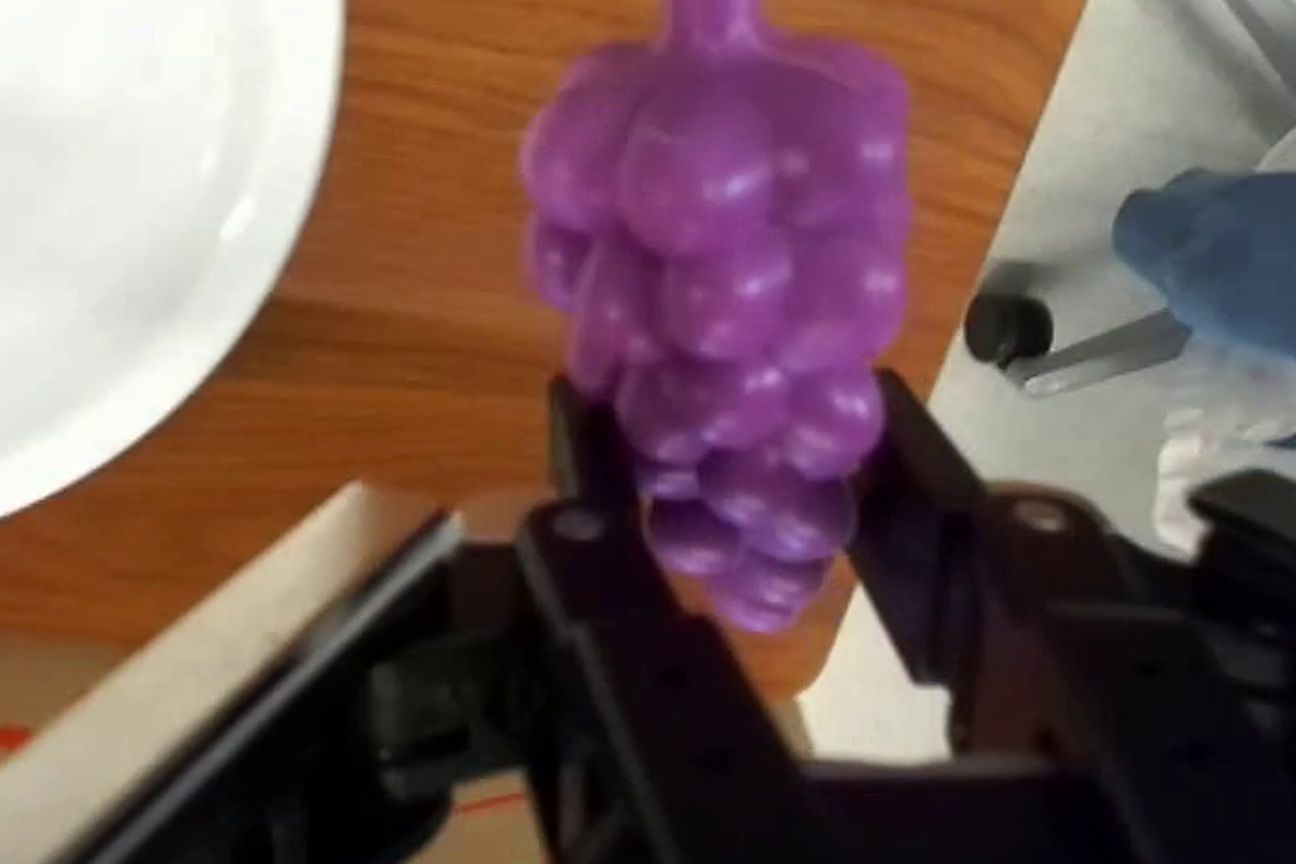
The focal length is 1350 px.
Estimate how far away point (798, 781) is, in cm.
8.6
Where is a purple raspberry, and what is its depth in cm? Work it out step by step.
Pixel: (722, 252)
Edges: (534, 282), (905, 270)
Size in pixels = sqrt((905 - 534)^2 + (282 - 270)^2) = 371 px
True size ≈ 4.0 cm
Depth = focal length * true size / size in pixels = 1350 * 4.0 / 371 = 14.6 cm
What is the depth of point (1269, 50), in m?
1.10
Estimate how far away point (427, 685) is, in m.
0.12
